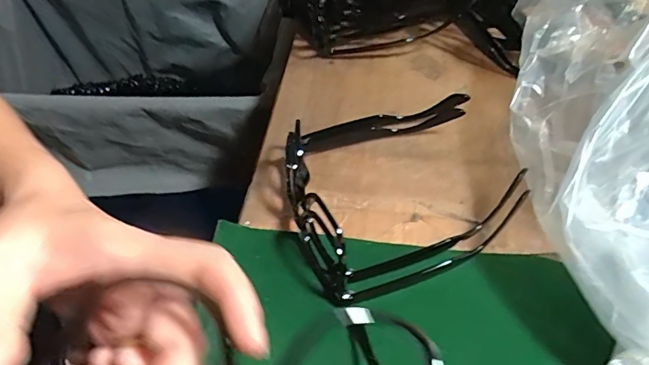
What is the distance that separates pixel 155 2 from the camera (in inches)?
35.22

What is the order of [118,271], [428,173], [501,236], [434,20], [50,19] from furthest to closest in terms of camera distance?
[50,19]
[434,20]
[428,173]
[501,236]
[118,271]

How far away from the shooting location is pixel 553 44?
381 mm

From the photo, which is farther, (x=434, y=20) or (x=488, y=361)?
(x=434, y=20)

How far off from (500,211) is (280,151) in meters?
0.186

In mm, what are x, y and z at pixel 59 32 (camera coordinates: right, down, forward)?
(-566, -321, 1009)

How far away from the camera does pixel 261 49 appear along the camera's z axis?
94.9cm

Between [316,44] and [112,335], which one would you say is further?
[316,44]

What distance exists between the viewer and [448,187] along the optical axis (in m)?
0.382

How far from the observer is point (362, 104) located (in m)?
0.440

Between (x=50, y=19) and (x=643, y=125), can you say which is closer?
(x=643, y=125)

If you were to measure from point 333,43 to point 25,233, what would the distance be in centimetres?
36.6

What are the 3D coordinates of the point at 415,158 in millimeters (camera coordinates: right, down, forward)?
(77, -21, 404)

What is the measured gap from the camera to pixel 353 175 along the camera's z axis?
1.298 feet

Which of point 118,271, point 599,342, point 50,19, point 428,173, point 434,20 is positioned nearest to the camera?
point 118,271

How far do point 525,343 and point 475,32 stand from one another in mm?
308

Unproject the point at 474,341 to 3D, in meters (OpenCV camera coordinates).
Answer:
(0.095, 0.100, 0.298)

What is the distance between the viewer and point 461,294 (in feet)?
1.033

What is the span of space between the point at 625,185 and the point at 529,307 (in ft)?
0.323

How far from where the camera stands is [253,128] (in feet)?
1.874

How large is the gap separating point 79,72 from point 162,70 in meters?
0.203

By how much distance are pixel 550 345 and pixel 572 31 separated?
261mm

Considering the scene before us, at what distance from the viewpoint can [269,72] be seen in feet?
1.865
